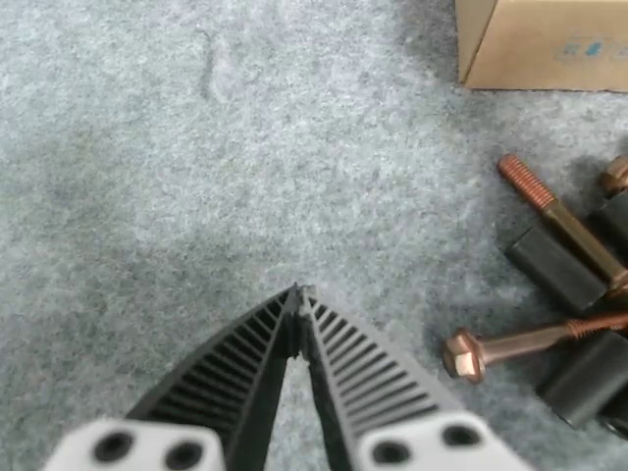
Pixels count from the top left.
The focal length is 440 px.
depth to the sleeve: 0.17 m
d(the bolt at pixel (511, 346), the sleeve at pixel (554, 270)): 0.03 m
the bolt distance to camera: 0.16 m
